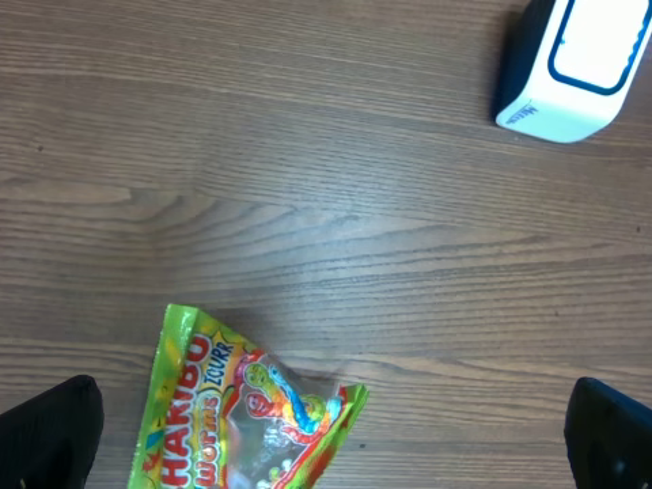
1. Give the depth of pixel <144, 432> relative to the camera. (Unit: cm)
Depth: 34.0 cm.
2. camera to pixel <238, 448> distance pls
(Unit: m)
It's 0.319 m away.
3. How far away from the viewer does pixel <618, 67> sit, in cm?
Roughly 35.1 cm.
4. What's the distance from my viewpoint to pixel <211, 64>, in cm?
Approximately 36.6 cm.
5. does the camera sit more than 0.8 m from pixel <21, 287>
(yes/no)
no
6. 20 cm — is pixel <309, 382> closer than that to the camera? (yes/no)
no
